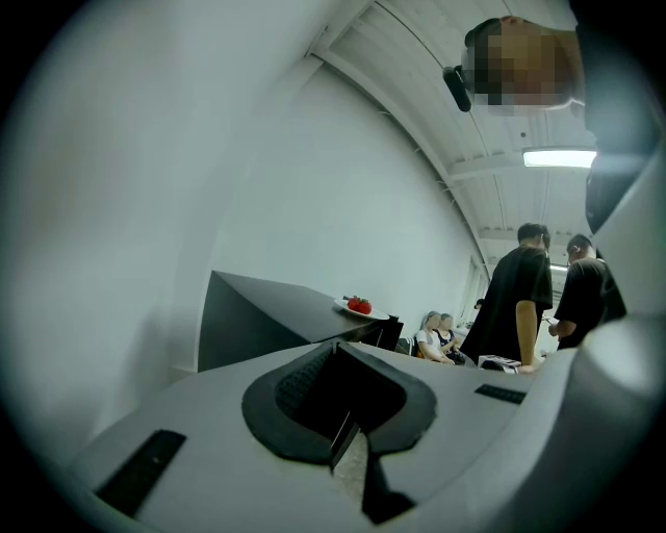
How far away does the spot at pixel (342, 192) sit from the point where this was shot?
around 41.4 inches
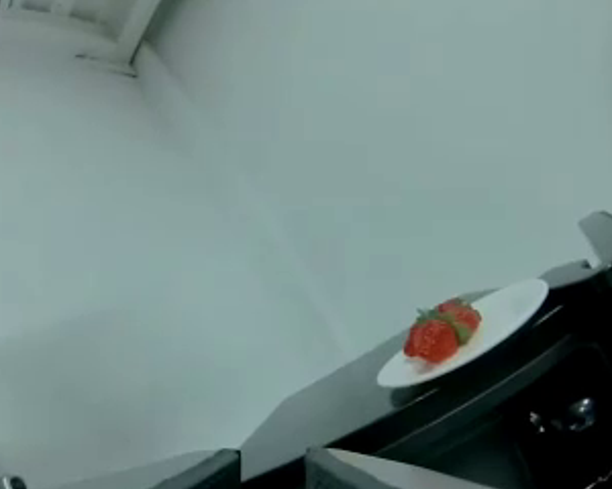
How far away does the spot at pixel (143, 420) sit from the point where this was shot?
around 21.1 inches
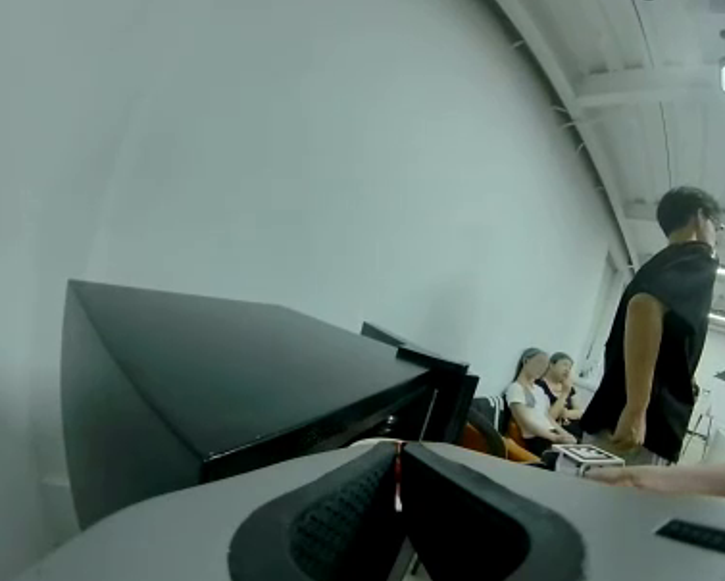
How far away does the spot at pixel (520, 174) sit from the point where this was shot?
around 51.8 inches
